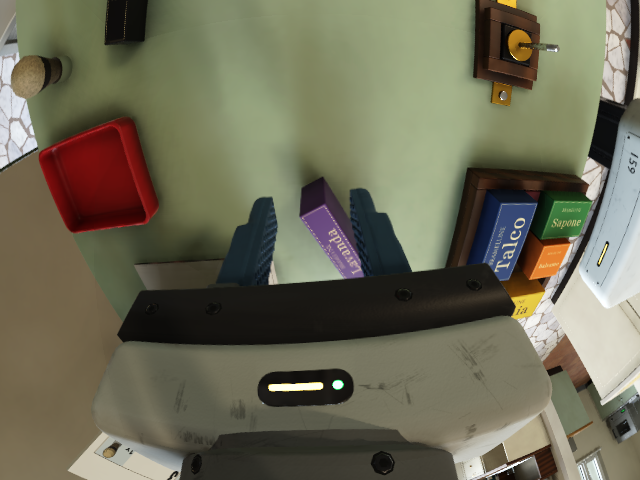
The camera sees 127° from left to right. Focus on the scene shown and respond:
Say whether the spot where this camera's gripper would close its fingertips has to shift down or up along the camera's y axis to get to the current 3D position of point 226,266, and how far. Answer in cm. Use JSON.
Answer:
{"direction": "down", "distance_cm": 2.9}

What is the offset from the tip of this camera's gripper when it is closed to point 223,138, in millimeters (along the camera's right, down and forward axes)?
(-85, -75, 81)

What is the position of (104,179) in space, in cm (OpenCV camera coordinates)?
(-23.9, -6.7, 25.3)

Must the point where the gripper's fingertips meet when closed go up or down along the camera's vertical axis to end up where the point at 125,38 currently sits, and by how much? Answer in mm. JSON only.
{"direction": "up", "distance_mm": 145}

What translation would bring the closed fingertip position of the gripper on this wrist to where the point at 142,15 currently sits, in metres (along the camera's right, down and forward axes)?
(-0.150, -0.177, -0.001)

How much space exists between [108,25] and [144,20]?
3.5 centimetres

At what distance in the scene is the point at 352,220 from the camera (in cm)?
15.2

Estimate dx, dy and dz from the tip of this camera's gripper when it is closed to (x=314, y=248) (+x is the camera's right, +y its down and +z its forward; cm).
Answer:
(-0.2, 2.8, 15.5)

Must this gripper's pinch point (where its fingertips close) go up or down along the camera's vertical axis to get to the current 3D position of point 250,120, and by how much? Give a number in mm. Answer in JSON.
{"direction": "up", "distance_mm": 88}

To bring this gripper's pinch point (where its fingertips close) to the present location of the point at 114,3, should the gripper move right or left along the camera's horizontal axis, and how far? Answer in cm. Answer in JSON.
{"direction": "left", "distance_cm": 16.3}

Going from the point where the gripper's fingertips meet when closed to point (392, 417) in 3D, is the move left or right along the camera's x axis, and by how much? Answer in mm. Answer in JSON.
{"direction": "right", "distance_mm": 17}

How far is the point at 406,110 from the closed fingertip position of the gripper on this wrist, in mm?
146

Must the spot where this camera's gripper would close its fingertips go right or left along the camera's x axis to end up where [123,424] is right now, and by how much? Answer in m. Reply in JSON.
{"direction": "left", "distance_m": 0.039}

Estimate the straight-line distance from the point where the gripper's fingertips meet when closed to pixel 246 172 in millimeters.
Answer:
130

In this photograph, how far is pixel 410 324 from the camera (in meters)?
0.063

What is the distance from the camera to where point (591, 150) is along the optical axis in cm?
47.6

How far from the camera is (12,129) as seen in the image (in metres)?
0.792

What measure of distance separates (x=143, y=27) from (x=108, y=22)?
3.5 cm

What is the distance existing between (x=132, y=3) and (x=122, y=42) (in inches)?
1.39

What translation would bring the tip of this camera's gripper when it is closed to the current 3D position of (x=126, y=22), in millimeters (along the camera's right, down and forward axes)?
(-151, -156, -16)
